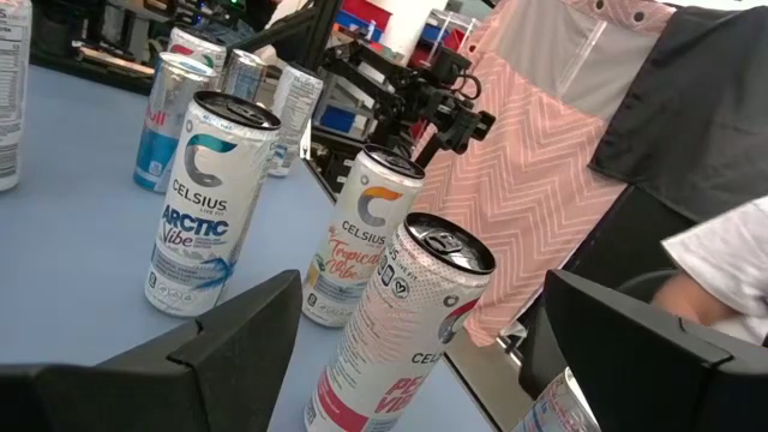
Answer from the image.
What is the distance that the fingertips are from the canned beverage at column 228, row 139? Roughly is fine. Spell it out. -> Seventeen centimetres.
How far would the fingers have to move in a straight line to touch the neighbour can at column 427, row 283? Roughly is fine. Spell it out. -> Eight centimetres.
